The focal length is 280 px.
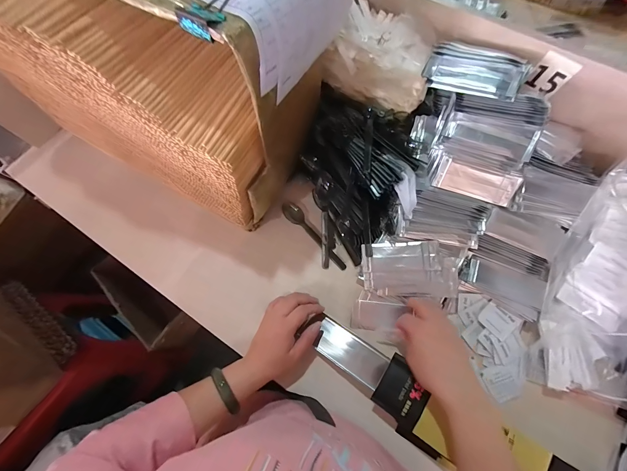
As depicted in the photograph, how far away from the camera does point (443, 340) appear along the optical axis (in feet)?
1.27

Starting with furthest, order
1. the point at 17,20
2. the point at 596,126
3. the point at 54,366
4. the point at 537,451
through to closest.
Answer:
the point at 54,366
the point at 596,126
the point at 537,451
the point at 17,20

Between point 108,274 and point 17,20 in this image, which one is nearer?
point 17,20

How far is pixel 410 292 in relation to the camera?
1.532ft

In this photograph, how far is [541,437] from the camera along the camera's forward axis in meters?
0.47

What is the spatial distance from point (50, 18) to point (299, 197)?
0.40 metres

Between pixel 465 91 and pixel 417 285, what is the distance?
29.8 centimetres

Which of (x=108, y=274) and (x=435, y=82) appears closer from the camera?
(x=435, y=82)

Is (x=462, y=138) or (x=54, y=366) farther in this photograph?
(x=54, y=366)

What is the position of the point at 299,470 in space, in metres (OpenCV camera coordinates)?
(-0.012, 0.204, 0.248)

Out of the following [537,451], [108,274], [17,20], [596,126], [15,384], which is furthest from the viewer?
[108,274]

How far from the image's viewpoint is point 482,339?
1.501 ft

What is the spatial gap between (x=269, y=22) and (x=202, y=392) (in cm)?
44.8

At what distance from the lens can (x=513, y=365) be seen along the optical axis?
444 millimetres

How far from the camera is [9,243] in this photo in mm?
637

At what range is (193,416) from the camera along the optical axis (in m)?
0.37

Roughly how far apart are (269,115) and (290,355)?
1.101 feet

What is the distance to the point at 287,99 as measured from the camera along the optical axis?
0.39 m

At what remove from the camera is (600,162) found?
0.44 m

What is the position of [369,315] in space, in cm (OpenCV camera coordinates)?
(9.4, 13.4, 48.0)

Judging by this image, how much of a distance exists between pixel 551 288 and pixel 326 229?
36.8 centimetres

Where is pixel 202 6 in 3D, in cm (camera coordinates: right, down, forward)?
(-10.9, -22.5, 28.0)

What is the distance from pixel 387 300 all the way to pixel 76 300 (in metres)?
0.86
